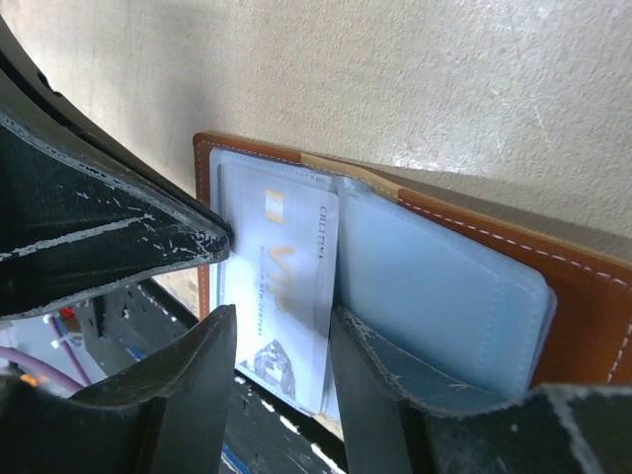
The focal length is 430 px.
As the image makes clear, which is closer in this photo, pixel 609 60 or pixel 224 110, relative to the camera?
pixel 609 60

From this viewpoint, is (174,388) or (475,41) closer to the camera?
(174,388)

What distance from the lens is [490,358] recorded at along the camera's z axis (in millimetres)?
109

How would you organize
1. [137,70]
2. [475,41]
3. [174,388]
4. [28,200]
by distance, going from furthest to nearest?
[137,70], [28,200], [475,41], [174,388]

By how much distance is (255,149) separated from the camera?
0.506ft

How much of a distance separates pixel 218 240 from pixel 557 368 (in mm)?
112

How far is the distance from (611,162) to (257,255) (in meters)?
0.112

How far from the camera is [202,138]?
17.4 cm

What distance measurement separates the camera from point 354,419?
0.313 feet

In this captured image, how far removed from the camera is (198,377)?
0.082 metres

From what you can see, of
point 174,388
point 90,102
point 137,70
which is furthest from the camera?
point 90,102

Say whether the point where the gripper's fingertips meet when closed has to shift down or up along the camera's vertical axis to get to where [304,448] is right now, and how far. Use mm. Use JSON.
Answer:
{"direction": "down", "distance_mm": 67}

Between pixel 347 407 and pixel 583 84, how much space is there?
0.289ft

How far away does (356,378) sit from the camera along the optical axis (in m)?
0.095

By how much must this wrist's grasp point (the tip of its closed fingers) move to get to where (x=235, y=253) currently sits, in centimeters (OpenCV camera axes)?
(-2.1, -2.2, 2.3)

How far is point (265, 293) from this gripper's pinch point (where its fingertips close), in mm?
22

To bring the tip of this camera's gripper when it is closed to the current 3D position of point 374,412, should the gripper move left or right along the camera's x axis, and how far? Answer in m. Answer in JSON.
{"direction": "right", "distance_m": 0.022}

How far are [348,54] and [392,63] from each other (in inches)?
0.57

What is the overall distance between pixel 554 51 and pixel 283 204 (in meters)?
0.086

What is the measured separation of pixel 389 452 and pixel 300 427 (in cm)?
14.0

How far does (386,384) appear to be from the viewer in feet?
0.253

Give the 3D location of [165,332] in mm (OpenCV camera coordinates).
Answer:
(-92, 58, 255)

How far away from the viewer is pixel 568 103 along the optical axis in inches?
3.61

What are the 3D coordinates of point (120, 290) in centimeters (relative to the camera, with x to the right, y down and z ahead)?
(-13.3, 3.7, 28.3)

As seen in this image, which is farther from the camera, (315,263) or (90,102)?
(90,102)

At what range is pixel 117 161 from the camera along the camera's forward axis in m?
0.133

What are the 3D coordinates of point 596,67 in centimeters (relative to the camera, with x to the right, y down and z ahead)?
(5.5, -3.3, 8.7)
